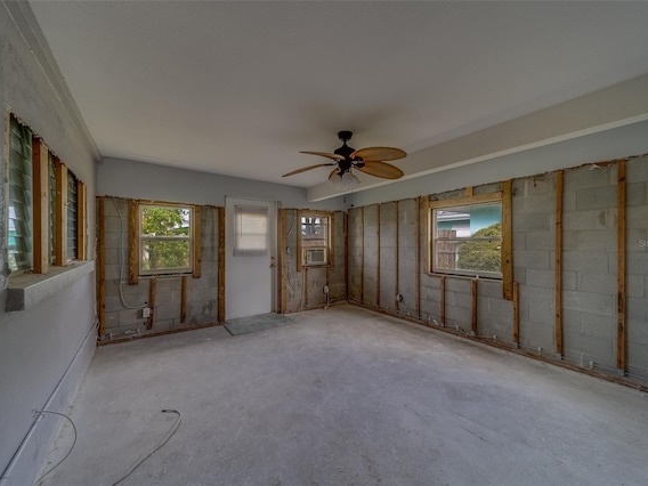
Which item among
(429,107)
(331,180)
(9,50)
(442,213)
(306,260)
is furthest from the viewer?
(306,260)

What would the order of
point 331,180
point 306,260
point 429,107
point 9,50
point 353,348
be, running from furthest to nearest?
1. point 306,260
2. point 353,348
3. point 331,180
4. point 429,107
5. point 9,50

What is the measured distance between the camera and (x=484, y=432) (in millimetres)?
1968

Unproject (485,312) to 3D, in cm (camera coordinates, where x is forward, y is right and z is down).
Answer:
(376, 219, 94)

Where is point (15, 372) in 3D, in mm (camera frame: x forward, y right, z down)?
(1274, -1521, 637)

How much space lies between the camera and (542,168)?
3218mm

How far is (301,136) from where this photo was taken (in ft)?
9.71

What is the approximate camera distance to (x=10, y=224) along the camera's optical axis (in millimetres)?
1326

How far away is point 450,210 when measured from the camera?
432cm

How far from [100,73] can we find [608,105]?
374 centimetres

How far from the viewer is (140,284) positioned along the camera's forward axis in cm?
383

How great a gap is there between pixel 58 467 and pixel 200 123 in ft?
9.14

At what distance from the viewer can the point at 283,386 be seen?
2.58m

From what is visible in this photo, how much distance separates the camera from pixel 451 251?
14.0ft

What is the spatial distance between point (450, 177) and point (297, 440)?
3897 mm

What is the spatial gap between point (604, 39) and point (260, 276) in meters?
4.83

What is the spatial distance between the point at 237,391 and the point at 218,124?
102 inches

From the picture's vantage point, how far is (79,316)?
2584 millimetres

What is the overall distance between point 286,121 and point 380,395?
269 cm

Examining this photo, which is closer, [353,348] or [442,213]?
[353,348]

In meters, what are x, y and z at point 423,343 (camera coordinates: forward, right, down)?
(3.69, 1.34, 1.36)

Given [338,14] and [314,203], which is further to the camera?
[314,203]

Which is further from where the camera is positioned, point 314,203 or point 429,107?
point 314,203
